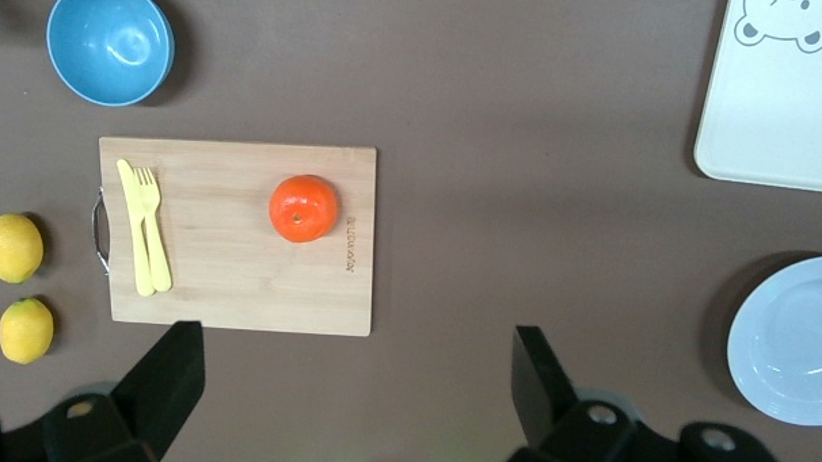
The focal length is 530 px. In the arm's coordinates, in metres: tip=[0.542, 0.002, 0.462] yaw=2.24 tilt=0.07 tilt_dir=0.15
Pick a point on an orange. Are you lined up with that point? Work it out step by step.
Orange: pixel (304, 205)
Spot straight below the gripper: (397, 150)
Gap right in the picture ≈ -0.099 m
Gap up in the picture ≈ -0.049 m
Picture right, in the arm's axes = (cos(yaw), sin(yaw)) = (cos(2.24), sin(2.24)) = (-0.620, 0.784)
Picture up, in the arm's axes = (-sin(yaw), cos(yaw)) = (-0.784, -0.620)
Move = gap right * picture right + gap up * picture up = -0.099 * (-0.620, 0.784) + (-0.049) * (-0.784, -0.620) = (0.100, -0.047) m
Goal = tip + move = (0.542, 0.002) + (0.100, -0.047) = (0.642, -0.045) m
Length of the move = sqrt(0.100^2 + (-0.047)^2) = 0.110 m
Lined up (within 0.02 m)? 0.110 >= 0.02, so no
